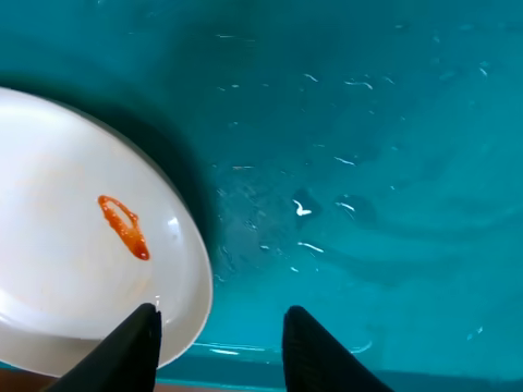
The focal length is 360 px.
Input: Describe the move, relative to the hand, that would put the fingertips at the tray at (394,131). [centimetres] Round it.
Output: right: 7 / up: 3 / forward: 8
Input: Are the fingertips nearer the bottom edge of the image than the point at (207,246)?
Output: yes
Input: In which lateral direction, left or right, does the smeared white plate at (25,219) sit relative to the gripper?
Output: left
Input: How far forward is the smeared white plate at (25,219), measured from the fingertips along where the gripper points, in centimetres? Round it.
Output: 9
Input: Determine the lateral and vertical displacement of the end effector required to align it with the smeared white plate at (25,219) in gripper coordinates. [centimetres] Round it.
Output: left: 11 / down: 2
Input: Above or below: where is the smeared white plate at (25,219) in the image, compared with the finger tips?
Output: above
